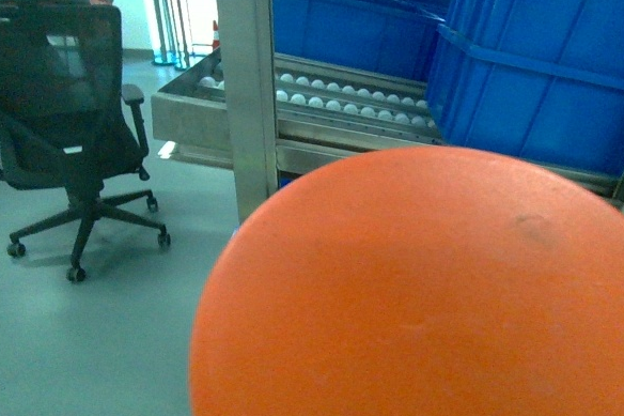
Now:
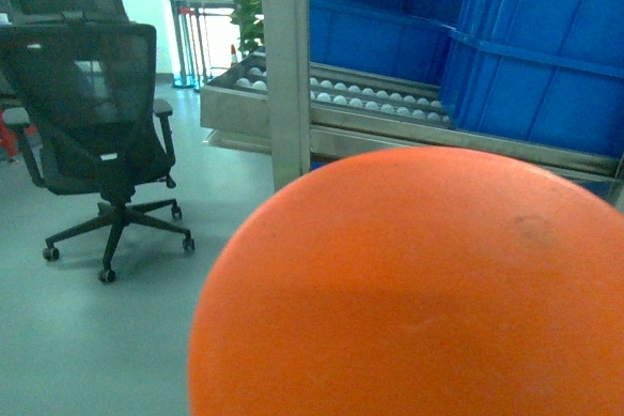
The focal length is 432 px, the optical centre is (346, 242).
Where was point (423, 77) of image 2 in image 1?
[409, 72]
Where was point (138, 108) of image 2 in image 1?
[104, 97]
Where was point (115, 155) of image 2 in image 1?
[80, 148]
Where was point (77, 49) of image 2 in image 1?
[30, 34]
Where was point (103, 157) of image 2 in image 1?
[66, 150]
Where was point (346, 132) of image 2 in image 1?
[318, 147]
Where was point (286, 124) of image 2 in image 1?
[249, 140]
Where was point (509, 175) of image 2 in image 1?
on the gripper
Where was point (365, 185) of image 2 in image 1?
moved
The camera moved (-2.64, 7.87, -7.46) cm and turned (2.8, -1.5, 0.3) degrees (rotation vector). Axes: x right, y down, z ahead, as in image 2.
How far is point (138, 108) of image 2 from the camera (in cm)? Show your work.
Same point in image 1: (104, 97)
Lens distortion: small
With the camera's turn undone = (104, 97) rotated by (-2.8, 1.5, -0.3) degrees = (121, 123)
Shift in x = 121 - 138 = -17 px
Pixels from centre = 121 - 346 = -225 px
Depth = (focal length * move right - pixels from centre * move ahead) / shift = (432 * (-2.64) - (-225) * (-7.46)) / (-17) = (-1140.48 - 1678.5) / (-17) = -2818.98 / (-17) = 165.8 cm
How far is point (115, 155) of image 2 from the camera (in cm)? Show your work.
Same point in image 1: (80, 148)
Lens distortion: small
With the camera's turn undone = (80, 148) rotated by (-2.8, 1.5, -0.3) degrees = (97, 172)
Shift in x = 97 - 115 = -18 px
Pixels from centre = 97 - 346 = -249 px
Depth = (focal length * move right - pixels from centre * move ahead) / shift = (432 * (-2.64) - (-249) * (-7.46)) / (-18) = (-1140.48 - 1857.54) / (-18) = -2998.02 / (-18) = 166.6 cm
